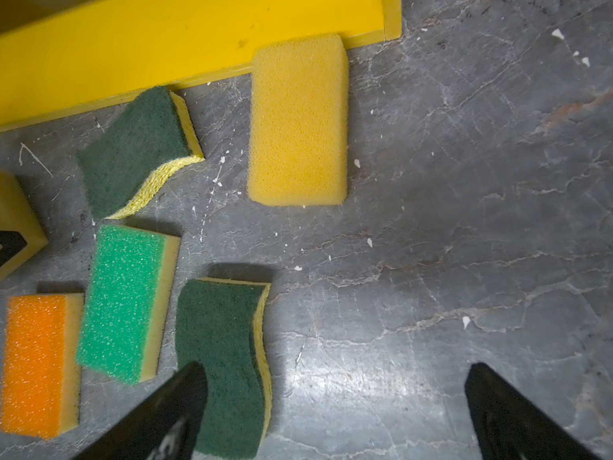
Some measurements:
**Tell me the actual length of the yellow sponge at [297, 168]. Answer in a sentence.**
I'd guess 4.5 inches.

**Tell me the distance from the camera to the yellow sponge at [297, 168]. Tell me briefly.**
Close to 7.4 inches.

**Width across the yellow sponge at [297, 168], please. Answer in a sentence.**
It measures about 2.8 inches.

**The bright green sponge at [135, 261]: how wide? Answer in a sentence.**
My estimate is 2.8 inches.

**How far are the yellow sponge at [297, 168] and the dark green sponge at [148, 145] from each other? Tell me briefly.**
About 5.5 inches, straight-line.

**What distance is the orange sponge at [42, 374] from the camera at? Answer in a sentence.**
The camera is 9.5 inches from the orange sponge at [42, 374].

